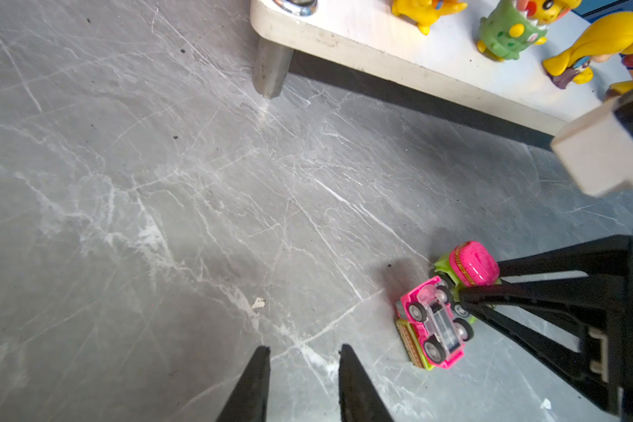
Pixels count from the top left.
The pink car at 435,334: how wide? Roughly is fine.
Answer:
35 millimetres
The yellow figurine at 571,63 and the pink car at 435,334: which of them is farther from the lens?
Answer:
The yellow figurine
